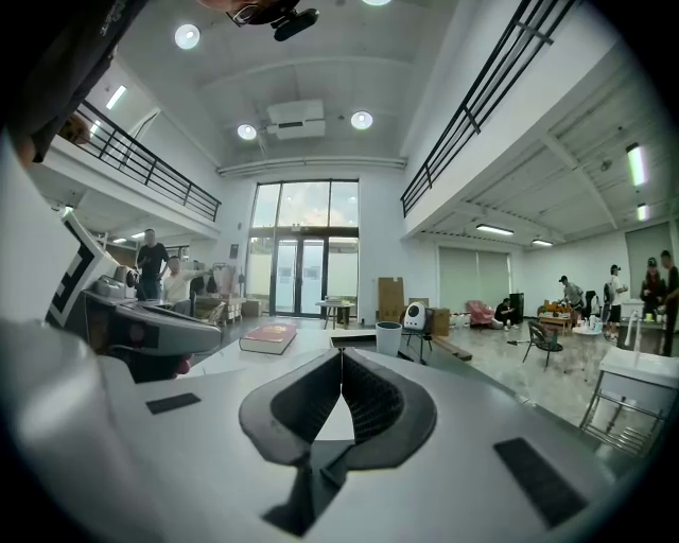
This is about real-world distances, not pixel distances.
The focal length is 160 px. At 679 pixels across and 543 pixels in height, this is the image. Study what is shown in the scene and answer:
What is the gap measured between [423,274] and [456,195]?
2.649m

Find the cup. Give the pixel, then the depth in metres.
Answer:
(390,337), 0.438 metres

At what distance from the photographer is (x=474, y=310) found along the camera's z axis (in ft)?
12.578

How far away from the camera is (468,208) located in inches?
96.21

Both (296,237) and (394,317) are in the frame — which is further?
(296,237)

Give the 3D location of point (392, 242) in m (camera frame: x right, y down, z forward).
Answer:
(1.458, -0.784, 4.375)

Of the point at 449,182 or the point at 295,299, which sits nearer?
the point at 449,182

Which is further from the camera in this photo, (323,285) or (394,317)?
(323,285)

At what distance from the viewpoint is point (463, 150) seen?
1.747 meters

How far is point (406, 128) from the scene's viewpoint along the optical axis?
326.6cm

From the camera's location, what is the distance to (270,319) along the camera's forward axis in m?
3.947

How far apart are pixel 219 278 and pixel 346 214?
4231 millimetres

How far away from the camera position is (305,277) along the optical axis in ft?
14.889

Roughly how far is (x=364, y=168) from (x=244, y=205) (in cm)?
402.7

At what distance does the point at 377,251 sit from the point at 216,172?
596.6cm

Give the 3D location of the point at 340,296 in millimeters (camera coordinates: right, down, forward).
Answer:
(-12, 750, 4491)

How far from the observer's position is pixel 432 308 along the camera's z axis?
4.037 m

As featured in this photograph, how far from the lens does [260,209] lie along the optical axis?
15.641ft
